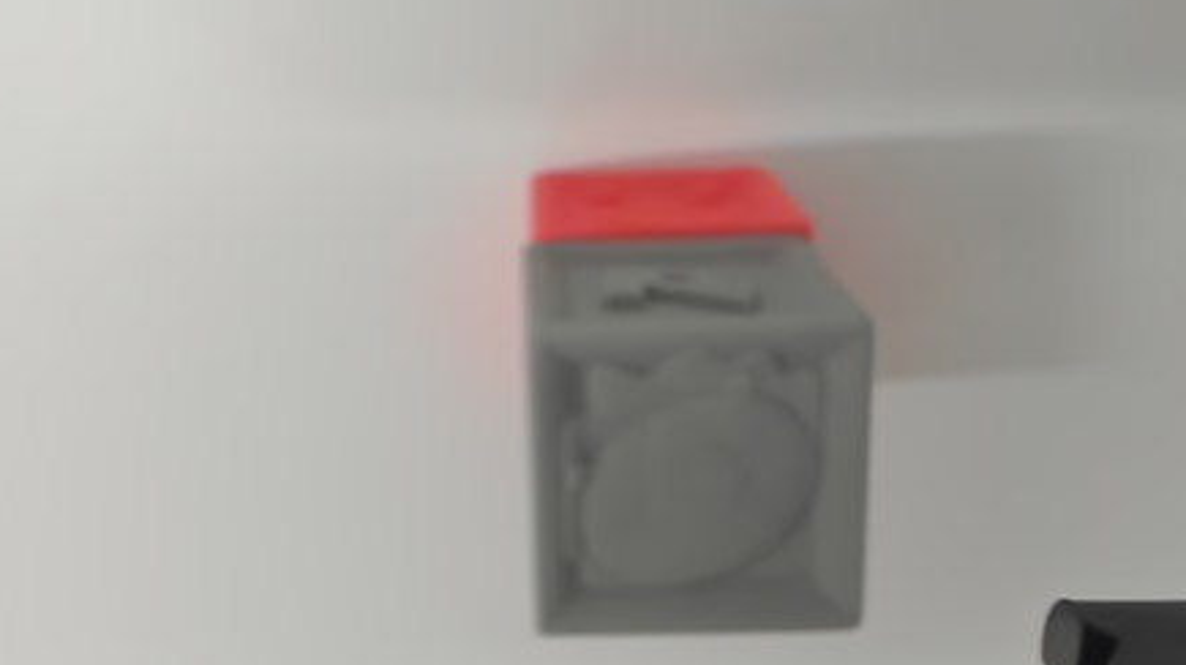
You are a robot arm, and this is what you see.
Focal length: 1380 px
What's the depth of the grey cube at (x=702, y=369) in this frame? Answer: 0.219 meters
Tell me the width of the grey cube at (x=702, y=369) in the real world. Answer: 0.054 meters
